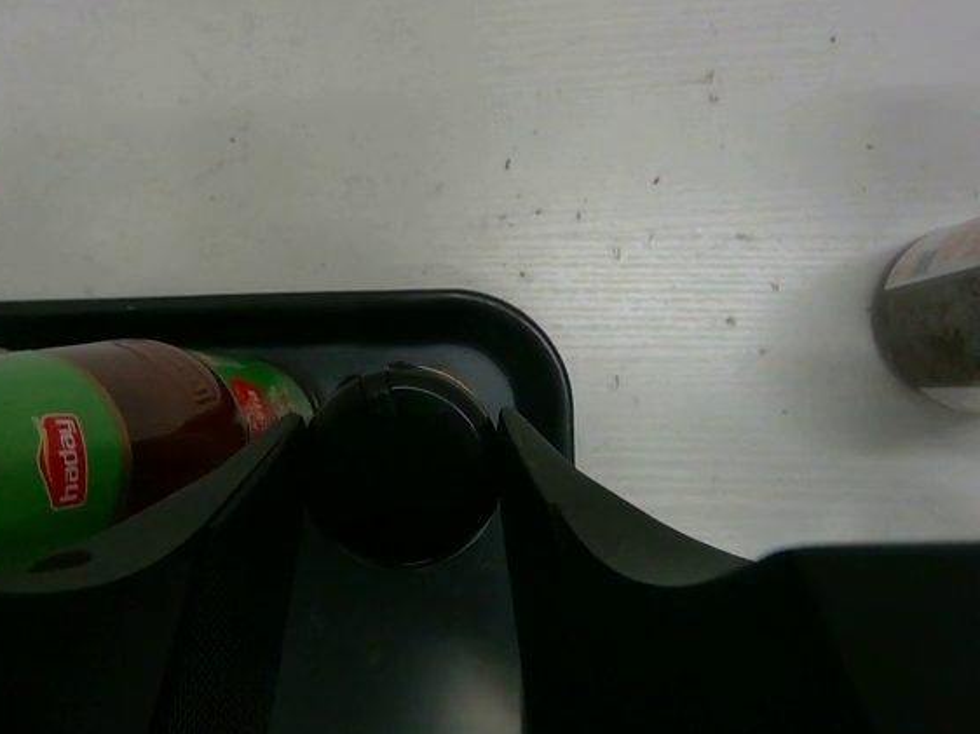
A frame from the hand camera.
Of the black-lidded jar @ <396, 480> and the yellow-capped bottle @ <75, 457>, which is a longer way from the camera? The black-lidded jar, by depth.
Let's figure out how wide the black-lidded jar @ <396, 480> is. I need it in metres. Something like 0.04 m.
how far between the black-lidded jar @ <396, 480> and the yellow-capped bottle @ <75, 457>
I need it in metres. Approximately 0.06 m.
